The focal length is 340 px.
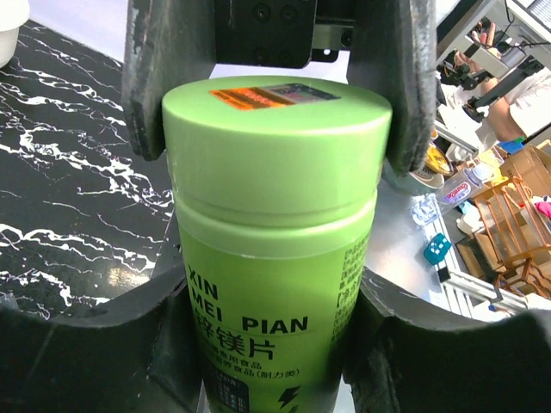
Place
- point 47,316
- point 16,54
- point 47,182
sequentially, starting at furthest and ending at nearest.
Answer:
point 16,54, point 47,182, point 47,316

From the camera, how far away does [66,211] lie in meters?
0.409

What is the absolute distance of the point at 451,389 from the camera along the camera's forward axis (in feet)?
0.174

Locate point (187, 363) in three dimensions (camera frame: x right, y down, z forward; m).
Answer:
(-0.028, 0.047, 0.103)

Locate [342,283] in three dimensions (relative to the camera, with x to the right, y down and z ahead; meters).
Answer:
(0.016, 0.019, 0.084)

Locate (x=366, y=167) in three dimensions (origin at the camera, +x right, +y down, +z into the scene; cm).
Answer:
(1.9, -0.9, 7.1)

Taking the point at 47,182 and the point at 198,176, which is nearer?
the point at 198,176

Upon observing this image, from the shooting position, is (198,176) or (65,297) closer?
(198,176)

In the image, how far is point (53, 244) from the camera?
1.246 feet

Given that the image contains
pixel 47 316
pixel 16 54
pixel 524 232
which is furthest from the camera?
pixel 524 232

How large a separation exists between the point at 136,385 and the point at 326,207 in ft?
0.174

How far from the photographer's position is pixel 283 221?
0.227 feet

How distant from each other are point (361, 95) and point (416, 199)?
2.707 feet

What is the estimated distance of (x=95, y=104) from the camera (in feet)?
1.735

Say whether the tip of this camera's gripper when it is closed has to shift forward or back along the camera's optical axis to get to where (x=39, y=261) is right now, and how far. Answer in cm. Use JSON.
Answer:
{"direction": "forward", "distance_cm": 21.3}

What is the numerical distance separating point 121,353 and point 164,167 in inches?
19.44

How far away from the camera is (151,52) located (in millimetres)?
67

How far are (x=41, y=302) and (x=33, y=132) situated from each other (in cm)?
24.3

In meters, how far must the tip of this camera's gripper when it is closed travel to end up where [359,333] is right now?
0.060

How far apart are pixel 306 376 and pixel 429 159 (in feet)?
2.521

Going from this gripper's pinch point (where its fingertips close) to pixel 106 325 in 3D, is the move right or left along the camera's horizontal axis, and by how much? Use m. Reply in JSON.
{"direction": "left", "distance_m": 0.028}

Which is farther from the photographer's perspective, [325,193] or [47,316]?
[47,316]

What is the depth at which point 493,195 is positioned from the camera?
245.7 cm

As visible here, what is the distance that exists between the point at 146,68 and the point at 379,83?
0.053 metres

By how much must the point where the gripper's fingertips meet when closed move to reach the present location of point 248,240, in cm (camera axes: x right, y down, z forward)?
(-0.4, -1.3, -7.8)

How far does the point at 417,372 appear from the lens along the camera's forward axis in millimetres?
59

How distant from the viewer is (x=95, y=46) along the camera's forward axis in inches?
23.88
